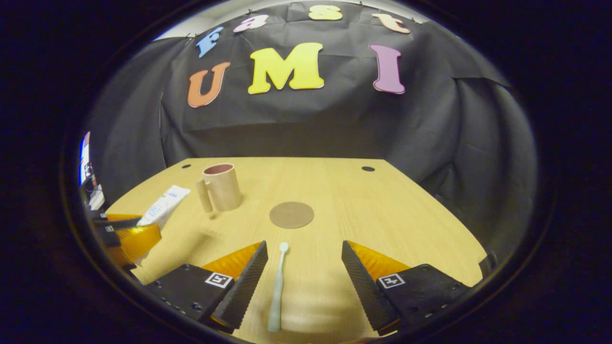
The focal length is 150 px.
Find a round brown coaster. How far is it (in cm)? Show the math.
Location: (291, 214)
Edges: (269, 215), (313, 215)
Apparent span = 313 − 269 = 44 px
True span ≈ 8.9 cm
Distance = focal length × true span ÷ apparent span = 150 × 8.9 ÷ 44 = 30.3 cm
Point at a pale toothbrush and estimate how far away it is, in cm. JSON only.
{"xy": [277, 284], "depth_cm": 14.4}
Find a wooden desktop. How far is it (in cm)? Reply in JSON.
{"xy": [392, 210], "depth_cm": 29.6}
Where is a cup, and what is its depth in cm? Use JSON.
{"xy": [221, 187], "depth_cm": 27.4}
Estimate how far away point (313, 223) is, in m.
0.27
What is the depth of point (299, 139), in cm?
65.8
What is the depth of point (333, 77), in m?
0.51
